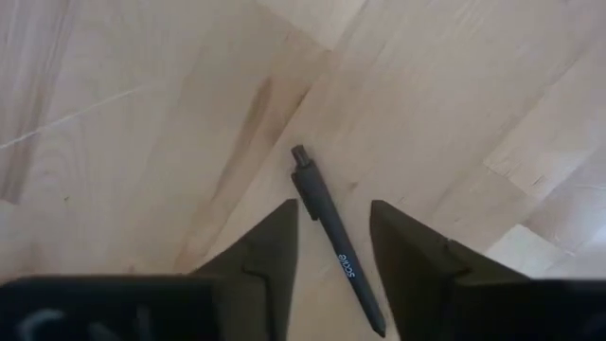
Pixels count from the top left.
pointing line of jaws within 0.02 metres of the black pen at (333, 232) nope
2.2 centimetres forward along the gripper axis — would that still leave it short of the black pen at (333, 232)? yep
